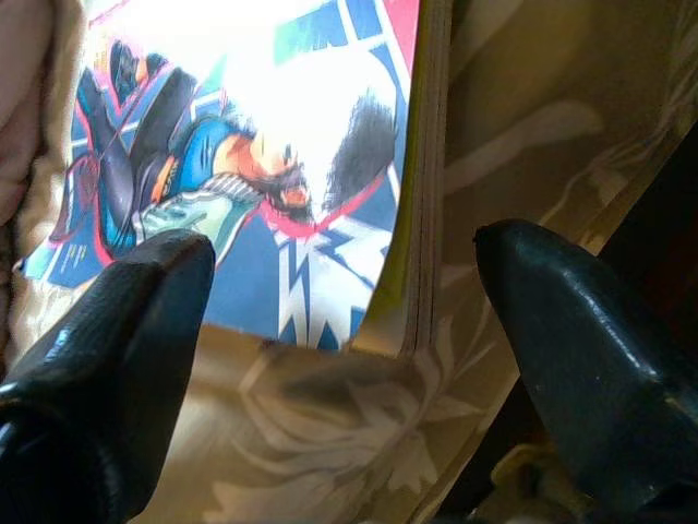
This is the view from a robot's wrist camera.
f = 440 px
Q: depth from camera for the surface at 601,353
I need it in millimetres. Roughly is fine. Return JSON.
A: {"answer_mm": 62}
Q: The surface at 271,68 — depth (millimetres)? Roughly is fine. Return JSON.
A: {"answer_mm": 137}
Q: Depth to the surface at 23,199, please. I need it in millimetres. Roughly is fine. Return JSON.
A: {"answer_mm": 331}
